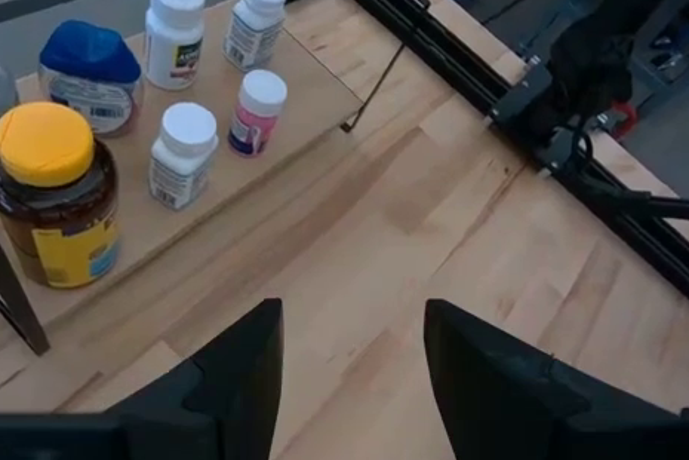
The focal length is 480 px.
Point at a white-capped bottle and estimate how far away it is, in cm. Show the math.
Pixel: (257, 21)
Opposite edges: (233, 15), (279, 30)
Apparent size = √((279 - 233)² + (30 - 15)²) = 48 px
Physical size ≈ 4.8 cm
Depth = focal length × physical size / apparent size = 480 × 4.8 / 48 = 48.0 cm
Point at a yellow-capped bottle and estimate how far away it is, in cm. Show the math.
Pixel: (49, 171)
Opposite edges: (2, 220), (113, 165)
Apparent size = √((113 - 2)² + (220 - 165)²) = 124 px
Physical size ≈ 6.8 cm
Depth = focal length × physical size / apparent size = 480 × 6.8 / 124 = 26.3 cm
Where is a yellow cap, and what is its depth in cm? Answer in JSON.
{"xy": [42, 131], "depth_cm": 25.3}
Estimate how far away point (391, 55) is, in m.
0.693
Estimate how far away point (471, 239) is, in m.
0.571
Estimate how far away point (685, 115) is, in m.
2.682
